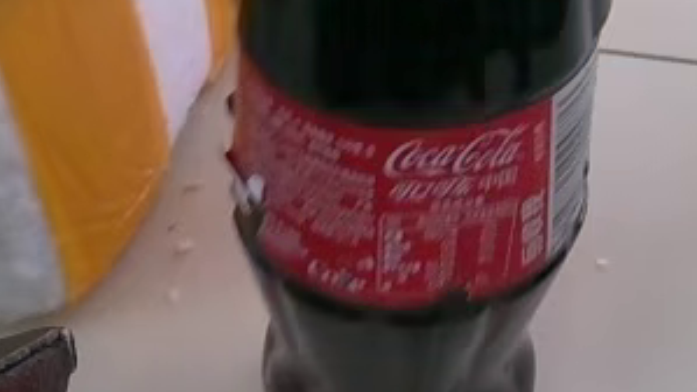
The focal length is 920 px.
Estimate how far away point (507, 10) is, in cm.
10.8
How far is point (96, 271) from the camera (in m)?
0.23
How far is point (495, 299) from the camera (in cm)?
13.8
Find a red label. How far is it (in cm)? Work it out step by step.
Location: (392, 218)
Edges: (243, 184), (583, 189)
Size in pixels = sqrt((583 - 243)^2 + (189 - 184)^2) = 340 px
True size: about 5.0 cm
Depth = focal length * true size / size in pixels = 920 * 5.0 / 340 = 13.5 cm
